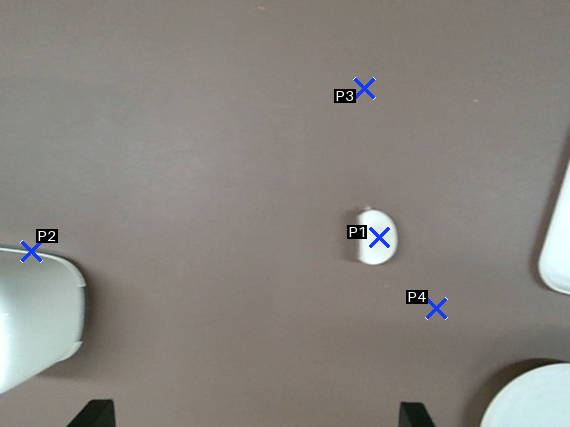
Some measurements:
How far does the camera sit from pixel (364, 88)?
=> 58.8cm.
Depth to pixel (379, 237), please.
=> 55.9cm.
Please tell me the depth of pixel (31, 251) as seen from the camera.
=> 60.7cm.
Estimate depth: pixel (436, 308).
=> 58.4cm.
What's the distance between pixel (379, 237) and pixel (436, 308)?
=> 12.0cm.
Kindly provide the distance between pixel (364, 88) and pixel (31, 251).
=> 46.1cm.
